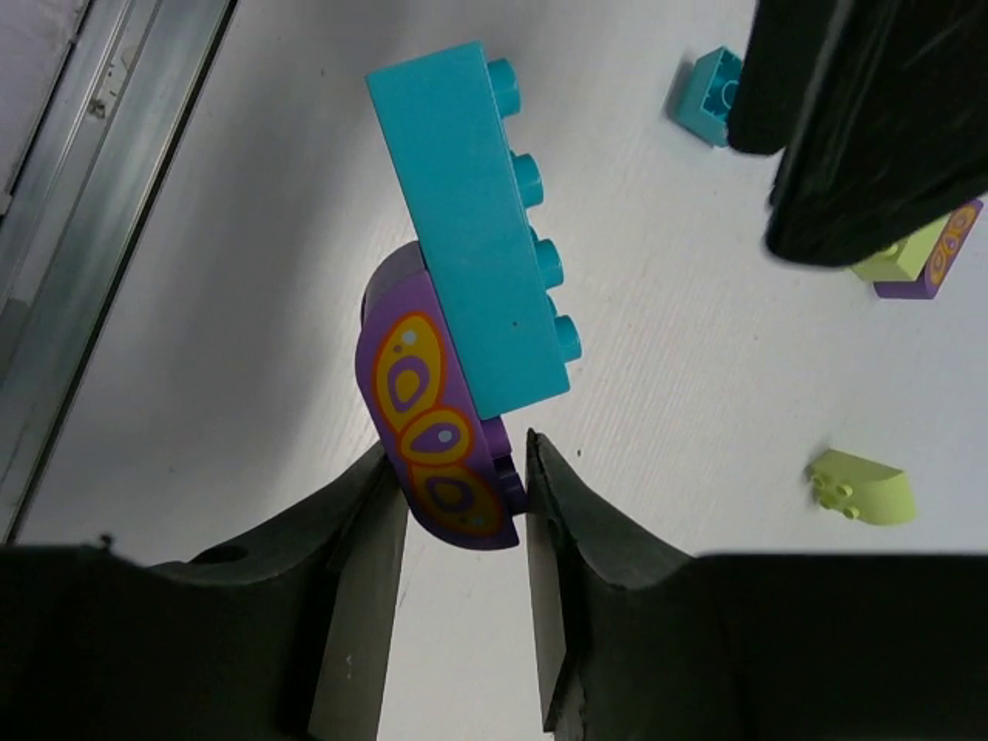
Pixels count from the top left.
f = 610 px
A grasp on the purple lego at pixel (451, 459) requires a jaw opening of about 0.7 in.
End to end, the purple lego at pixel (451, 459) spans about 2.4 in.
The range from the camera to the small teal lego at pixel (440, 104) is 3.7 in.
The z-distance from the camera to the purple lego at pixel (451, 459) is 4.7 in.
